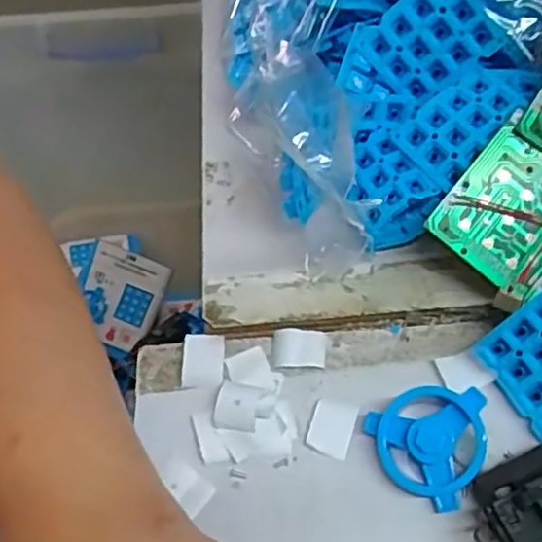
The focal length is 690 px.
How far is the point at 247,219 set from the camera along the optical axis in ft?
1.282

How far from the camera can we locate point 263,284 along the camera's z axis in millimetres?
364

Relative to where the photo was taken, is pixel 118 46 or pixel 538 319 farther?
pixel 118 46

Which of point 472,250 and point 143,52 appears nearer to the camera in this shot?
point 472,250

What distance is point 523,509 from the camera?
272mm

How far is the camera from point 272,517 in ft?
1.029

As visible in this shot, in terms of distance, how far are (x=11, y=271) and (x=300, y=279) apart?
0.457 feet

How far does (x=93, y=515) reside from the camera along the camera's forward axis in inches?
9.22

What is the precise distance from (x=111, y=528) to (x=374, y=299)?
6.83 inches

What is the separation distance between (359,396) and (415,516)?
0.200 feet

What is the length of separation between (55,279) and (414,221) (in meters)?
0.176

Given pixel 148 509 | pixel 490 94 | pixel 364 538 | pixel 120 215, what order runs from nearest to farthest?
1. pixel 148 509
2. pixel 364 538
3. pixel 490 94
4. pixel 120 215

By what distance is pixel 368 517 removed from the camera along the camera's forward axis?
31.0 cm

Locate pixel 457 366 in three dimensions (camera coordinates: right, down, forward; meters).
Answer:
(0.093, 0.047, 0.339)

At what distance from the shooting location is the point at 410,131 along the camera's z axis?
1.157 feet

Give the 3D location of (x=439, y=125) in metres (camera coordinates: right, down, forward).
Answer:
(0.084, -0.073, 0.344)

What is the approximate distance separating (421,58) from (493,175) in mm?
77

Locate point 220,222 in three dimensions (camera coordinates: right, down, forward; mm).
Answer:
(-28, -27, 394)

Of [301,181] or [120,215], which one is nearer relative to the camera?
[301,181]

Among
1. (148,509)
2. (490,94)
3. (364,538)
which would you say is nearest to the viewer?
(148,509)

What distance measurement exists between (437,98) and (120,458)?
23.1cm

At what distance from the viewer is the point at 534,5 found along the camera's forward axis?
0.345 metres

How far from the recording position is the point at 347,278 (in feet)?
1.178
